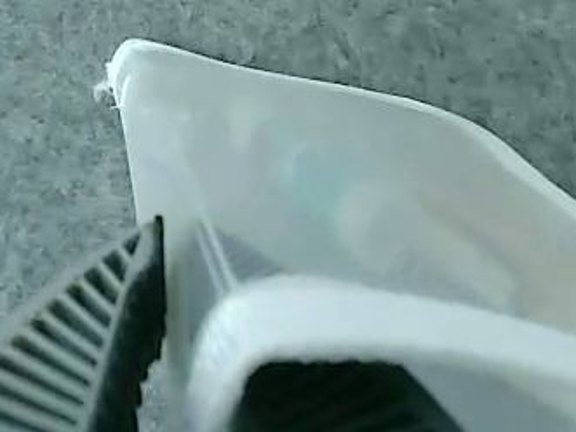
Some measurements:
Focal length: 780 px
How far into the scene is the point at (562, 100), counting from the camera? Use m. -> 0.286 m
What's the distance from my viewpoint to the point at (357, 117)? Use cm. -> 26.8 cm
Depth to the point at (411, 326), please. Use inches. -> 4.3 in
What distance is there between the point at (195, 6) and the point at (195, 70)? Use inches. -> 1.1 in
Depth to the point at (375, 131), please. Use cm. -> 26.8 cm
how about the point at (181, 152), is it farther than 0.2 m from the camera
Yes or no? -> Yes
